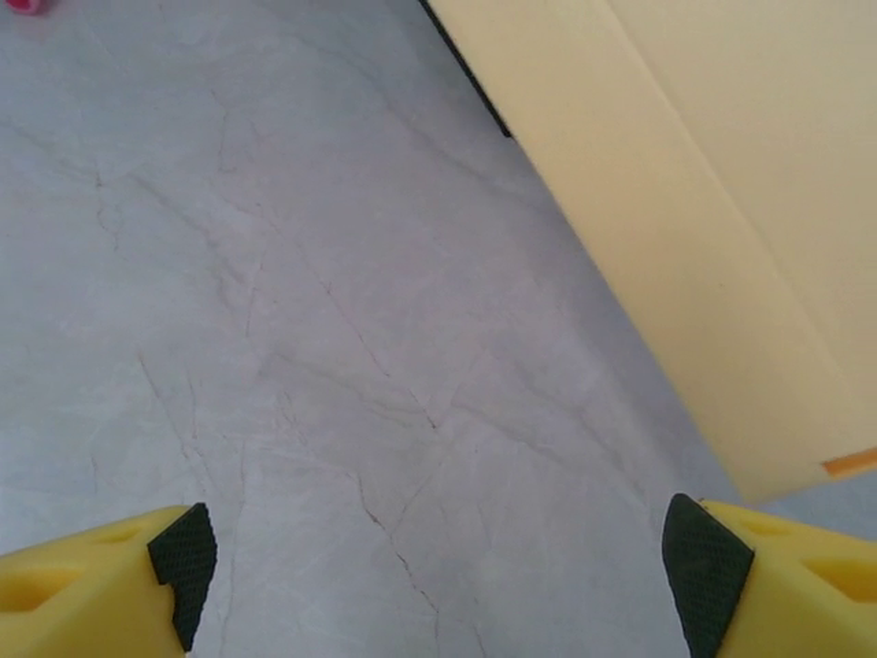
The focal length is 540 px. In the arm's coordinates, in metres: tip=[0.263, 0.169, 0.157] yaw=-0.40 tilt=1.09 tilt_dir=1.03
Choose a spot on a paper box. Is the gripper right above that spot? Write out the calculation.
Paper box: pixel (711, 207)
Going straight down, the gripper lands at: (344, 631)
Error right in the image ≈ 0.048 m
Error up in the image ≈ 0.057 m
Image right, in the arm's axes = (cos(yaw), sin(yaw)) = (cos(-0.40), sin(-0.40)) = (0.921, -0.389)
Image up, in the arm's axes = (-sin(yaw), cos(yaw)) = (0.389, 0.921)
Move = error right · image right + error up · image up = 0.048 · (0.921, -0.389) + 0.057 · (0.389, 0.921) = (0.066, 0.034) m
New position = tip + move = (0.263, 0.169) + (0.066, 0.034) = (0.329, 0.203) m
Distance to move = √(0.066² + 0.034²) = 0.074 m
Lined up (within 0.02 m)? 0.074 ≥ 0.02, so no
